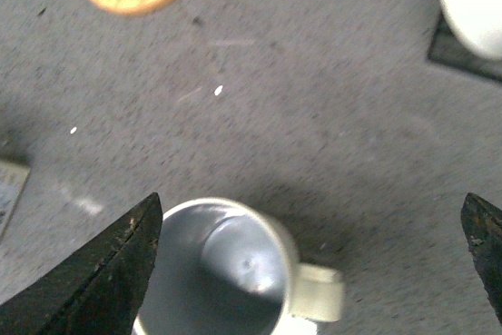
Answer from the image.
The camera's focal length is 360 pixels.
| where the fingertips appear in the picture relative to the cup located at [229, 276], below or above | above |
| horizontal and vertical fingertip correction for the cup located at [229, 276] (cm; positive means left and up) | (+4.1, -15.5) |
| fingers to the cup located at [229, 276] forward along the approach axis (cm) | 9.2 |
